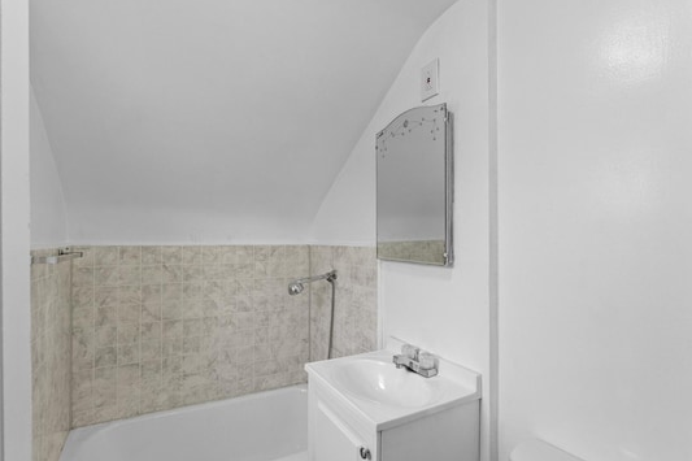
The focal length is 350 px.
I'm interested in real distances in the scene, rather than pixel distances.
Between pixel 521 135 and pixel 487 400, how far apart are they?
0.86m

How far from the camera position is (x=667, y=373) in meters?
0.81

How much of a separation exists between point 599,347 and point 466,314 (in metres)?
0.39

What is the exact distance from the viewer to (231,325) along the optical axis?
80.8 inches

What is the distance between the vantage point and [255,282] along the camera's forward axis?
2144 millimetres

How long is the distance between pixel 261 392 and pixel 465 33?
2.12 metres

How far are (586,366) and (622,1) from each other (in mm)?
927

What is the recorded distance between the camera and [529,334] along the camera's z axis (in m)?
1.08

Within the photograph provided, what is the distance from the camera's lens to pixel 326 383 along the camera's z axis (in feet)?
4.04

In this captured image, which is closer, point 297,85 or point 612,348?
point 612,348

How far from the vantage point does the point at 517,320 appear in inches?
43.9

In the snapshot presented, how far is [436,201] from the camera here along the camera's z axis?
1355 mm

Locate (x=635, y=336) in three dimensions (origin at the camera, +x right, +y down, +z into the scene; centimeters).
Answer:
(69, 26, 86)

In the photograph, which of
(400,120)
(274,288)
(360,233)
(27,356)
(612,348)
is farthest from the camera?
(274,288)

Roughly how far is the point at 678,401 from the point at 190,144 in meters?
1.87

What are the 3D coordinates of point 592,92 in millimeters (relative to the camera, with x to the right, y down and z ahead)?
(644, -359, 960)

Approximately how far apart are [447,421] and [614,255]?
0.68 metres

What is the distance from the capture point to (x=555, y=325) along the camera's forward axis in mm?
1017

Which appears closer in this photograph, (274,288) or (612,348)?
(612,348)

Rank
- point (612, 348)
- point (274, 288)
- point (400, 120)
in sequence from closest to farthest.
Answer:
point (612, 348), point (400, 120), point (274, 288)

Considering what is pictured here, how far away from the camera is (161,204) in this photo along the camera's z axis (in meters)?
1.84

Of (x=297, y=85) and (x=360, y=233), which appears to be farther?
(x=360, y=233)

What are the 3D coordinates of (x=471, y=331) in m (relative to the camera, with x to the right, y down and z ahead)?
(0.43, 0.35, 1.21)
